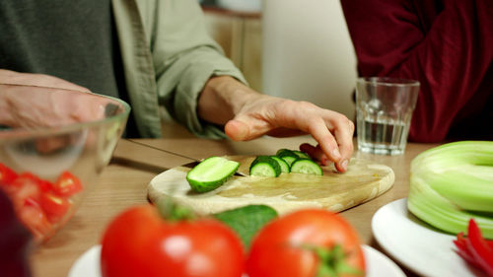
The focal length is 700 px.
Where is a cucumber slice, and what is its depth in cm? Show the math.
Pixel: (211, 173)
Endpoints: (188, 182), (239, 163)
Size in pixels = √((239 - 188)² + (182 - 163)²) = 54 px
Real size ≈ 5.7 cm
Distance = focal length · real size / size in pixels = 700 · 5.7 / 54 = 73.9 cm
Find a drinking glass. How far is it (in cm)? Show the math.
Pixel: (385, 113)
Endpoints: (378, 153), (389, 78)
Size in pixels = √((389 - 378)² + (153 - 78)²) = 76 px
Real size ≈ 10.9 cm
Distance = focal length · real size / size in pixels = 700 · 10.9 / 76 = 100.4 cm
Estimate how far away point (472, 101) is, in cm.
116.8
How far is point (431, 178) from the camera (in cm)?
65.2
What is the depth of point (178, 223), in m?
0.468
